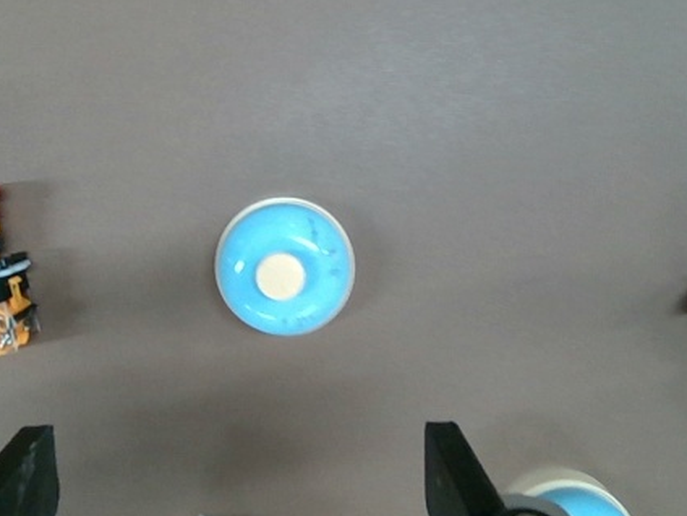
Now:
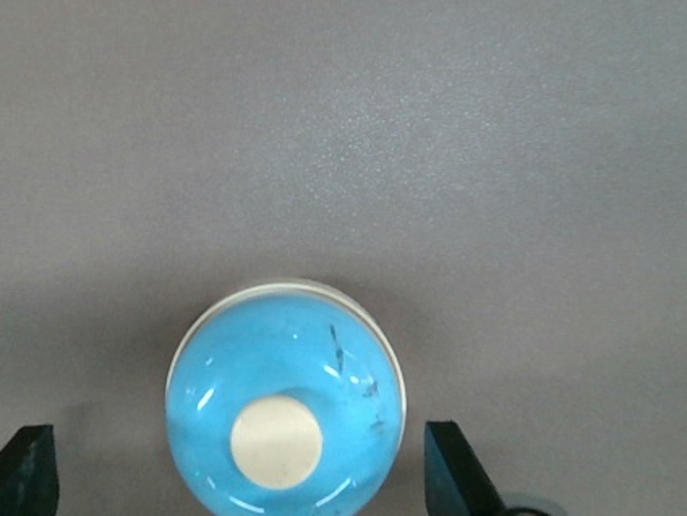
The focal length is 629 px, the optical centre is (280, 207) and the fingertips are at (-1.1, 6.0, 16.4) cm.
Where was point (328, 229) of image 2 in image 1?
[310, 167]
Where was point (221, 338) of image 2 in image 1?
[248, 227]
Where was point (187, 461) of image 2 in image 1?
[230, 292]
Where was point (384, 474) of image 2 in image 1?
[341, 302]
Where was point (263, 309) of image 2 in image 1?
[271, 210]
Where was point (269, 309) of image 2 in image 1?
[275, 209]
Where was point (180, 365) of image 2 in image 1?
[225, 242]
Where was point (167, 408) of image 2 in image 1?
[217, 269]
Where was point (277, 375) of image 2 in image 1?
[280, 243]
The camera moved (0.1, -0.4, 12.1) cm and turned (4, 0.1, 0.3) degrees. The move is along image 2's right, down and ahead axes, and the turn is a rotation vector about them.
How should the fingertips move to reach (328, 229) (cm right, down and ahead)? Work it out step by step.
Same point in image 1: (310, 167)
Lens distortion: small, but the shift is too small to rely on once the turn is undone
Depth by eye ≈ 17.8 cm
Right of the camera = (x - centre x) × depth / focal length = (328 - 280) × 17.8 / 629 = 1.4 cm
Down from the camera = (y - centre y) × depth / focal length = (229 - 207) × 17.8 / 629 = 0.6 cm
From the fingertips = (right, down, depth) - fingertips = (1.4, 0.6, 17.8) - (-1.1, 6.0, 16.4) = (2.5, -5.4, 1.4) cm
Would the fingertips close on that exact spot? no
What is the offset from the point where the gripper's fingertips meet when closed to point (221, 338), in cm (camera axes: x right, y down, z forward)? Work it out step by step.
Same point in image 1: (248, 227)
Lens distortion: small
With the camera's turn undone = (248, 227) rotated by (-4, -0.1, -0.3) degrees = (247, 271)
Disparity in y = 271 - 338 = -67 px
Pixels from centre = 271 - 207 = 64 px
Depth = (focal length × move down - pixels from centre × move ahead) / disparity = (629 × (-0.4) - 64 × 12.1) / (-67) = (-251.6 - 774.4) / (-67) = -1026 / (-67) = 15.3 cm
Right of the camera = (x - centre x) × depth / focal length = (221 - 280) × 15.3 / 629 = -1.4 cm
Down from the camera = (y - centre y) × depth / focal length = (338 - 207) × 15.3 / 629 = 3.2 cm
From the fingertips = (right, down, depth) - fingertips = (-1.4, 3.2, 15.3) - (-1.1, 6.0, 16.4) = (-0.3, -2.8, -1.1) cm
Would the fingertips close on that exact spot? no
